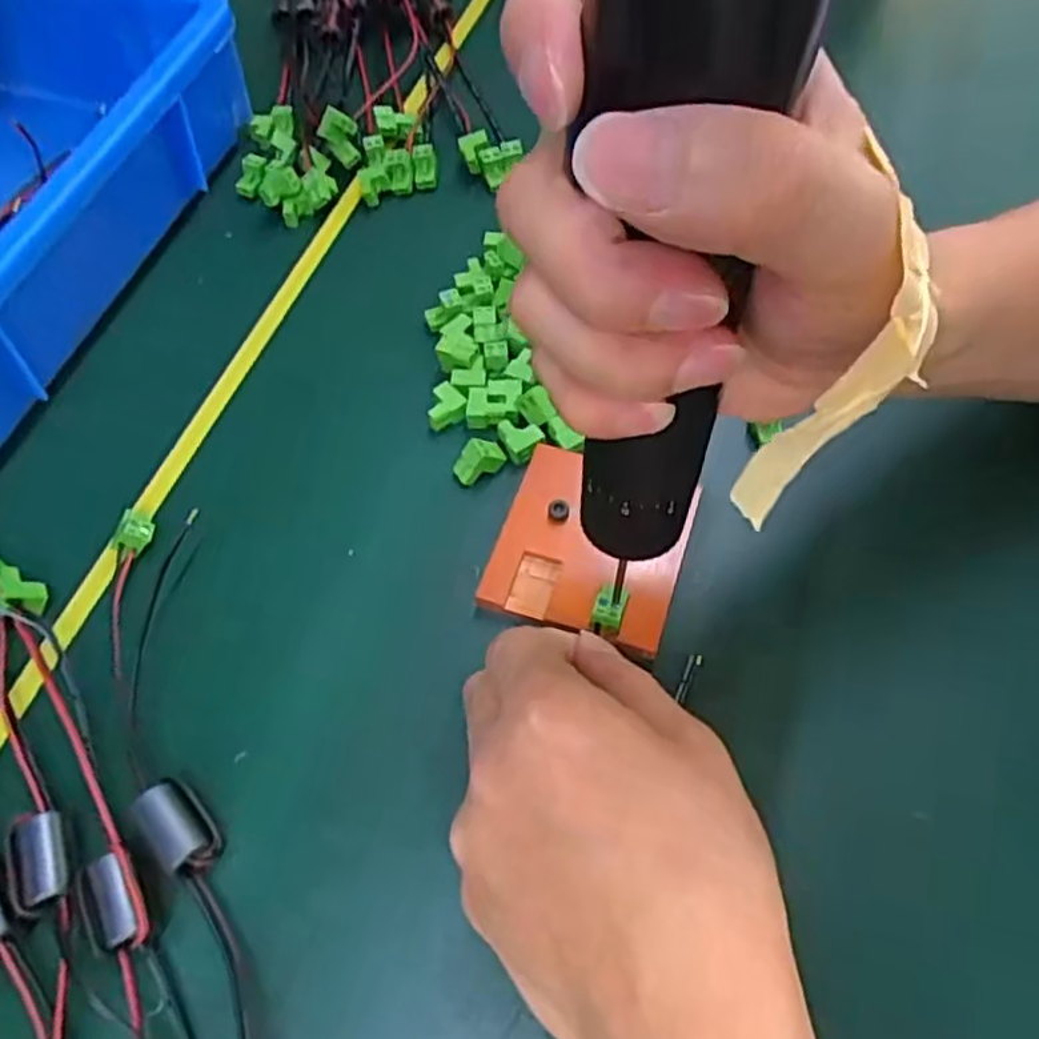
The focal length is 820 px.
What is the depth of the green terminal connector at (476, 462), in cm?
34.9
